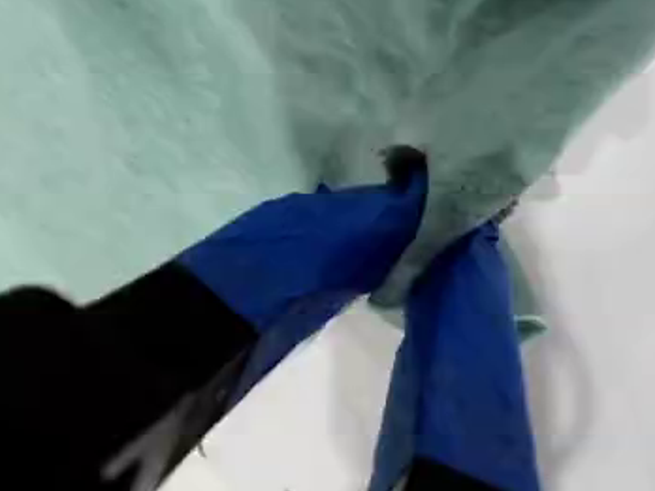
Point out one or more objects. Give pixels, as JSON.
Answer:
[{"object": "t-shirt", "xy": [111, 27]}]

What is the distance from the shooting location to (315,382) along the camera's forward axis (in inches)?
11.83

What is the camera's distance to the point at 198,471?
338 millimetres

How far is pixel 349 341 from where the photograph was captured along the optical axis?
288 millimetres

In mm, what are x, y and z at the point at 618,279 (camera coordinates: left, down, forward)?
(-79, 9, 246)

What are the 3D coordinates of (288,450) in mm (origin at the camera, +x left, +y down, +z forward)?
(13, 70, 318)

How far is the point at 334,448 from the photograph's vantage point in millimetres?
311

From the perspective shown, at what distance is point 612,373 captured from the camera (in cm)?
26.0

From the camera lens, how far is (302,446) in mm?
315

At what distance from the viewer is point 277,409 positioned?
0.311m

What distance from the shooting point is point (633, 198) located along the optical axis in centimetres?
23.3
